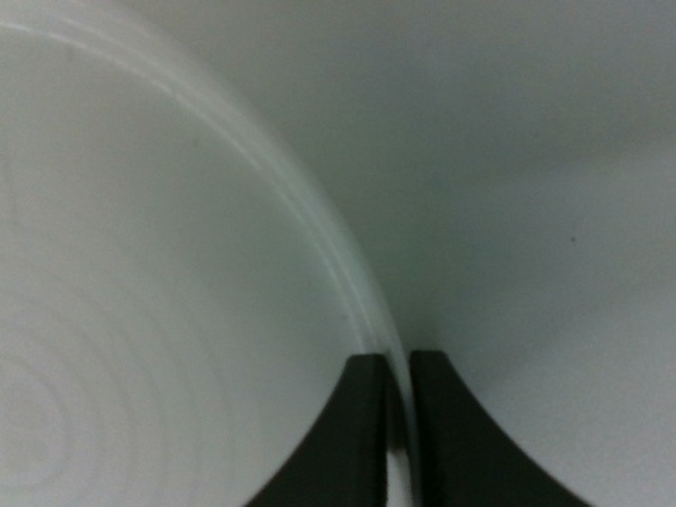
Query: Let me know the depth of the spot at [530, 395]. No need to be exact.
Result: 124 mm
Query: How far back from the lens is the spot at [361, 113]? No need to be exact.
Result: 119 mm
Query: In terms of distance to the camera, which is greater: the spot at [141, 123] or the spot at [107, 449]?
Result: the spot at [107, 449]
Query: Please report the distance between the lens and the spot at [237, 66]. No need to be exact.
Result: 124 mm
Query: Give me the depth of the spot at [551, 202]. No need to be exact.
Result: 116 mm
